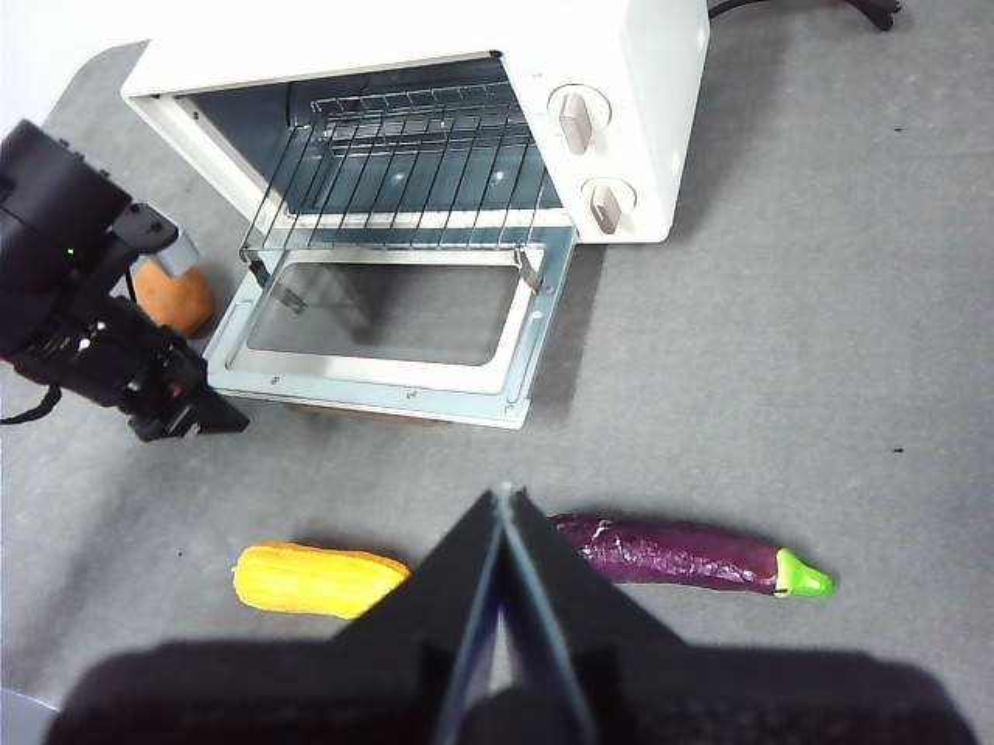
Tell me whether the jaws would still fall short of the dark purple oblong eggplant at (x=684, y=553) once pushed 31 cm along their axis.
Nope.
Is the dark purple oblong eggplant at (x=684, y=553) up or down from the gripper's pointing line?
The gripper should go down.
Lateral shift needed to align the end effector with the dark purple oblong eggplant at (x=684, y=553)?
My estimate is 96 mm to the right.
